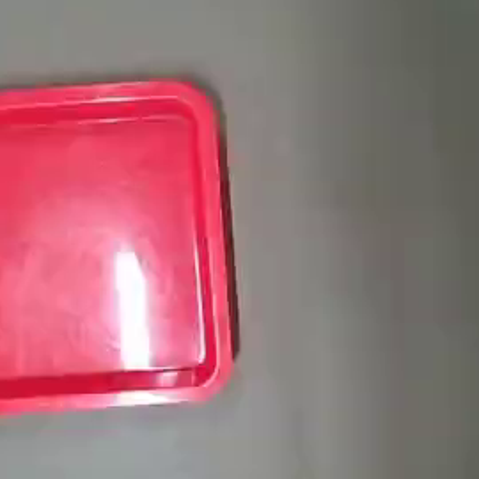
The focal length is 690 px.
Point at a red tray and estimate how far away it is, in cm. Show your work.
Pixel: (23, 245)
Edge pixels: (10, 89), (30, 410)
Size in pixels = √((30 − 10)² + (410 − 89)²) = 322 px
Physical size ≈ 26.0 cm
Distance = focal length × physical size / size in pixels = 690 × 26.0 / 322 = 55.7 cm
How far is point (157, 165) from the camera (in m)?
0.571
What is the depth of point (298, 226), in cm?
58.7
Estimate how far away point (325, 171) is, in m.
0.580
